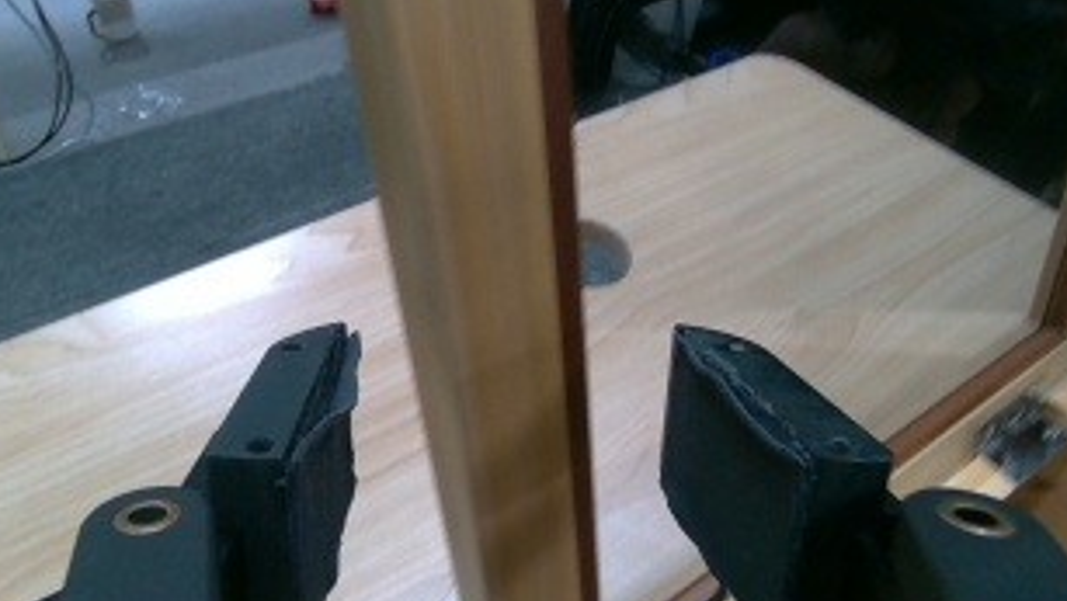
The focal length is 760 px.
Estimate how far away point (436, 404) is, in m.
0.105
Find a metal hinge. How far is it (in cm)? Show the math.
Location: (1020, 439)
Edges: (999, 414), (1048, 459)
Span in the image = √((1048 - 999)² + (459 - 414)²) = 67 px
True span ≈ 1.9 cm
Distance from the camera = focal length · true span / span in the image = 760 · 1.9 / 67 = 21.6 cm
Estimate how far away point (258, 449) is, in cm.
7.5
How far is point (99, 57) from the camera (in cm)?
167.0
